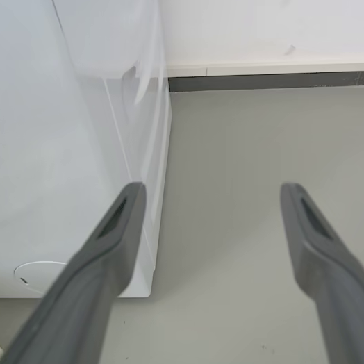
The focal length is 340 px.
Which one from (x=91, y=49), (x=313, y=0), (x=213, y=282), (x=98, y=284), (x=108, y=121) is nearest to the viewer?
(x=98, y=284)

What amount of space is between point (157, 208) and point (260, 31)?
498 mm

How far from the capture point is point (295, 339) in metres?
0.470

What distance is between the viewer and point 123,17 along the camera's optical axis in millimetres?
385

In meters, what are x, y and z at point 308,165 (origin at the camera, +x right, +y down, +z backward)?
(0.260, -0.035, -0.692)

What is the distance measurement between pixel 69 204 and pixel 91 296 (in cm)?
28.5

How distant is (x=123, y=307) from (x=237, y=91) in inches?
24.04

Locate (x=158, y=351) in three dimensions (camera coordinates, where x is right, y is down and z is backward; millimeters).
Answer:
(-32, 234, -480)

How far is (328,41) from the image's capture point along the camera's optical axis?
2.577 ft

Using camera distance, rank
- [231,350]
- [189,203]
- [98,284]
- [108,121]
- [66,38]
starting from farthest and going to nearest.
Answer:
1. [189,203]
2. [231,350]
3. [108,121]
4. [66,38]
5. [98,284]

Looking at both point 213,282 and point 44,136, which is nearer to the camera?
point 44,136

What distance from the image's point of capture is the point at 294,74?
2.778ft

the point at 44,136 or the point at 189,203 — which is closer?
the point at 44,136

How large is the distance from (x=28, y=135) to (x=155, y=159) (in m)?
0.315

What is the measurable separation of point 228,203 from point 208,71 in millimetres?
384

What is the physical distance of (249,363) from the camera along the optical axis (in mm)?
457

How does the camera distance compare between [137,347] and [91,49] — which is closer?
[91,49]

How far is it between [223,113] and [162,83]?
0.662 ft

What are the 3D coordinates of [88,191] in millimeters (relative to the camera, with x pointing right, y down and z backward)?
(-88, 8, -329)

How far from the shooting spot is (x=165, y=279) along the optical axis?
551 mm

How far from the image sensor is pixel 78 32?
0.799ft

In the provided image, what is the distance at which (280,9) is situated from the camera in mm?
743

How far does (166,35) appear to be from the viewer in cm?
81.1
